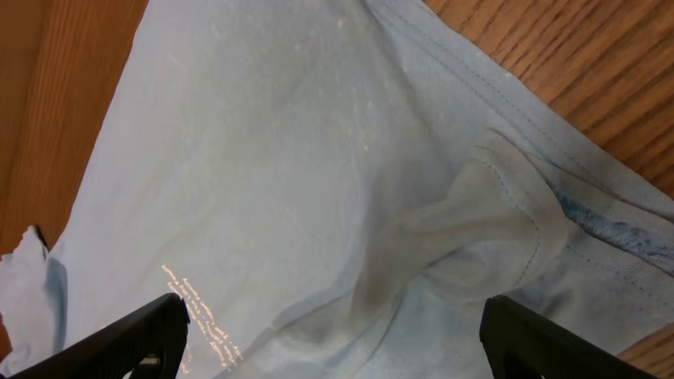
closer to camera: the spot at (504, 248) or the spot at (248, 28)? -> the spot at (504, 248)
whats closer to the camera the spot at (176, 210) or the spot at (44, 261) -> the spot at (176, 210)
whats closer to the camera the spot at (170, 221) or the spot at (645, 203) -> the spot at (645, 203)
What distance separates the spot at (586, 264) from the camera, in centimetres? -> 14.0 cm
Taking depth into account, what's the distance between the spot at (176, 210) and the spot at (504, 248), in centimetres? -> 22.9 cm
